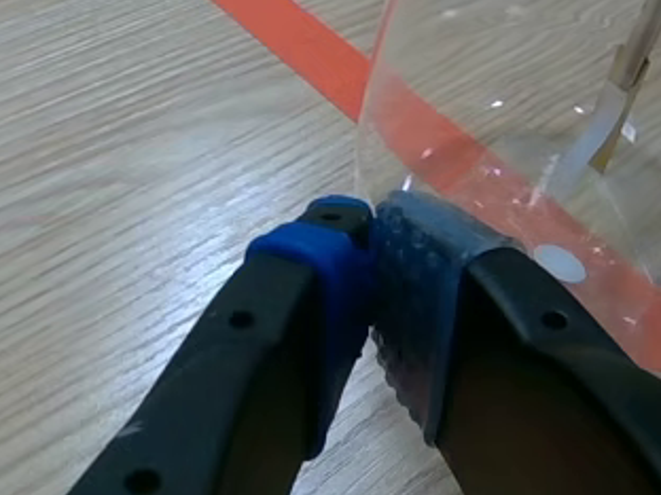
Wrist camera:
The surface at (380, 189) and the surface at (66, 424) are 86 mm apart.
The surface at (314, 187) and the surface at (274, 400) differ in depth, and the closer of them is the surface at (274, 400).
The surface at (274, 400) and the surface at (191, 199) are 107 mm apart.
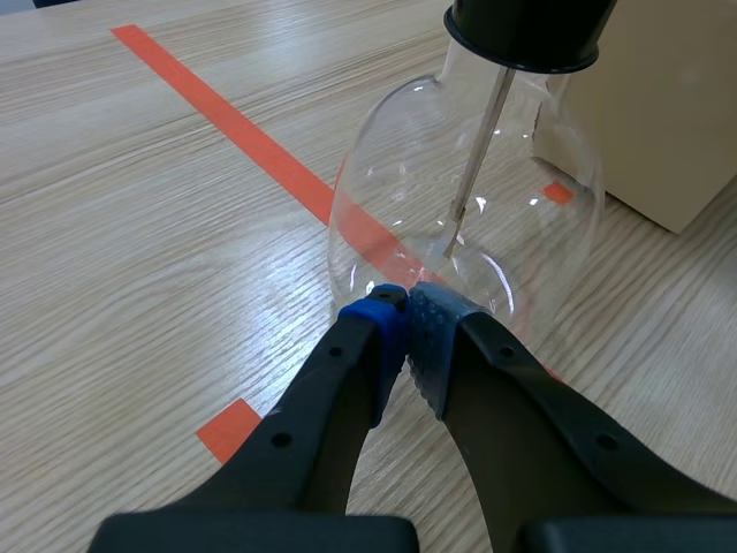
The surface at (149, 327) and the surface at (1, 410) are 55 mm apart.
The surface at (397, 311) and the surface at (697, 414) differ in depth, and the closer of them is the surface at (397, 311).
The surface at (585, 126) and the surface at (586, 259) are 78 mm apart.
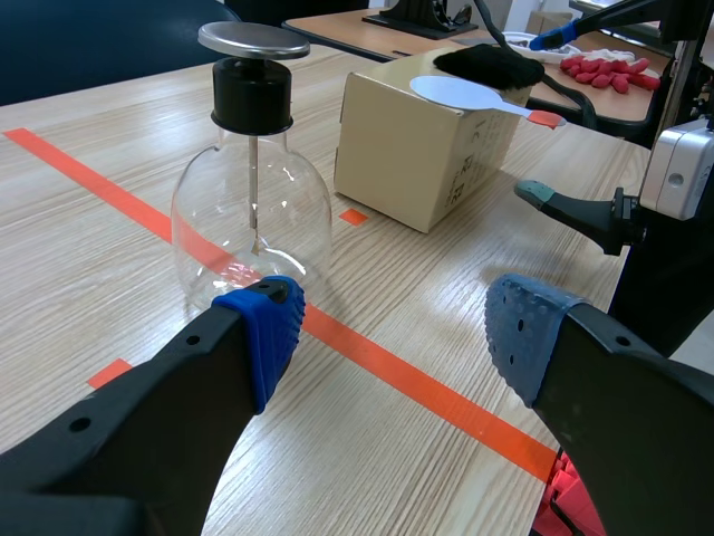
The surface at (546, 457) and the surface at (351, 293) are 152 mm apart.
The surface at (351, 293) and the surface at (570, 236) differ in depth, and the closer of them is the surface at (351, 293).
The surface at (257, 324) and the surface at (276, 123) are 137 mm apart.
